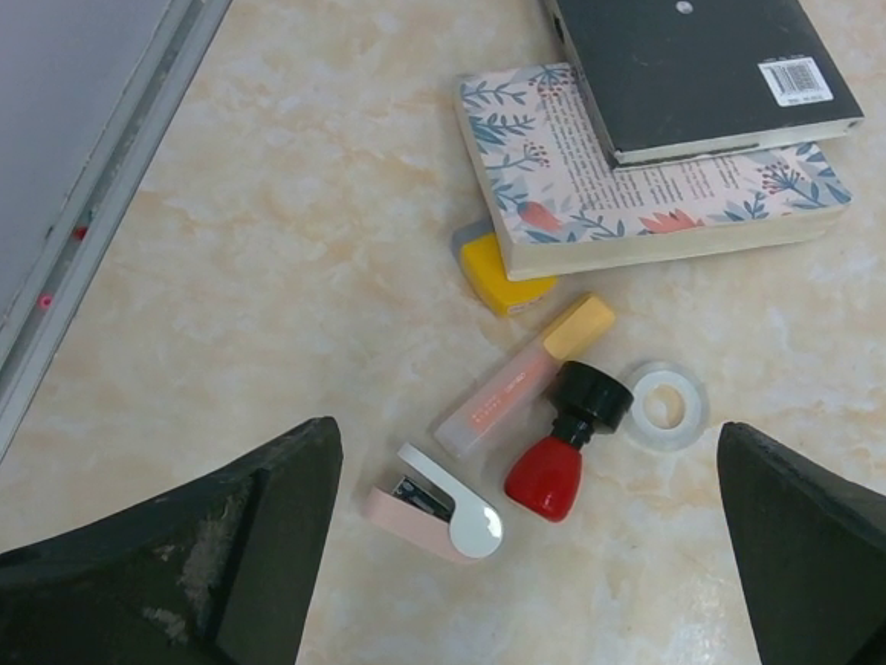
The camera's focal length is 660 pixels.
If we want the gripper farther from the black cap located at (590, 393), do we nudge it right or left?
Left.
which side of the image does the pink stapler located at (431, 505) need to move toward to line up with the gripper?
Right.
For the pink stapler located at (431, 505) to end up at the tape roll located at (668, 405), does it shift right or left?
Right.
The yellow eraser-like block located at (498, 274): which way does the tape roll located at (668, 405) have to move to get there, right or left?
Left.
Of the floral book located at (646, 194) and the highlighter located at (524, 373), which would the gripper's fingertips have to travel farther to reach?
The floral book.
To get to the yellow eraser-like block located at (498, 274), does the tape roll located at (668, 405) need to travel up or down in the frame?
Up.
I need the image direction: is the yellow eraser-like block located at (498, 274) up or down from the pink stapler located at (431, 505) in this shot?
Up.
